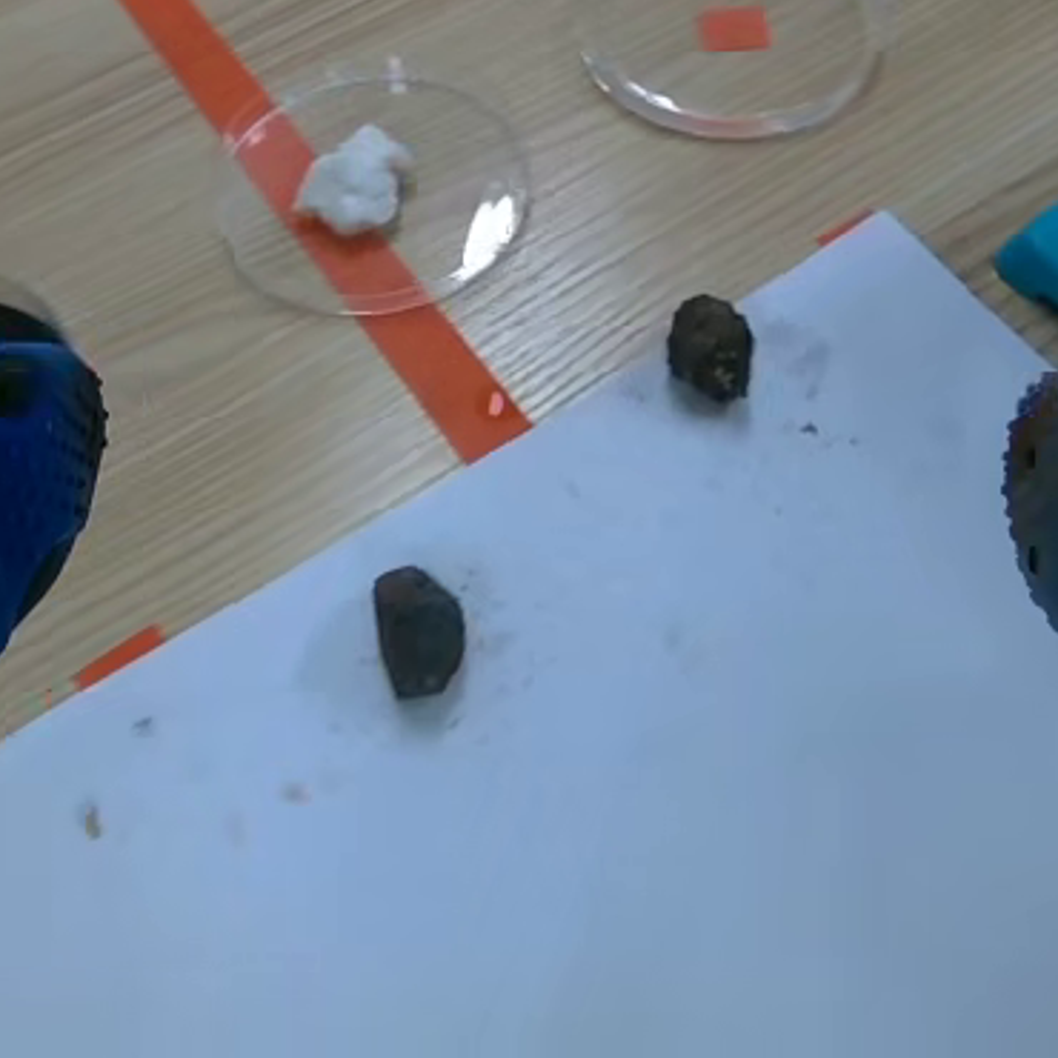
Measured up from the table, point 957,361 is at 0 millimeters.
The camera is 244 millimeters above the table.
